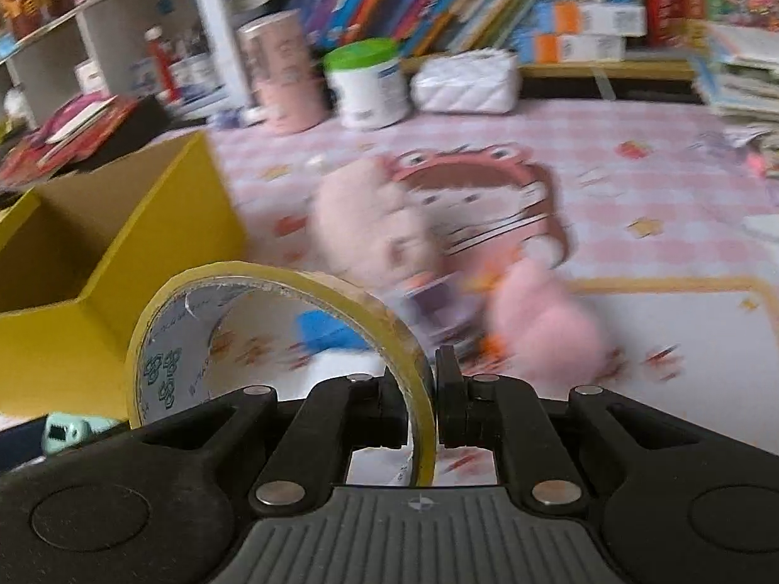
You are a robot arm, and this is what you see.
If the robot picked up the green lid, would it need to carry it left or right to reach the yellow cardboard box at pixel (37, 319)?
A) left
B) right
A
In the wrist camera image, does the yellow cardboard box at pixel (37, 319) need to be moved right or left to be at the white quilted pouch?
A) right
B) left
A
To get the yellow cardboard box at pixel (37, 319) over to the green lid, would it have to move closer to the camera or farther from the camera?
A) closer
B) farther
B
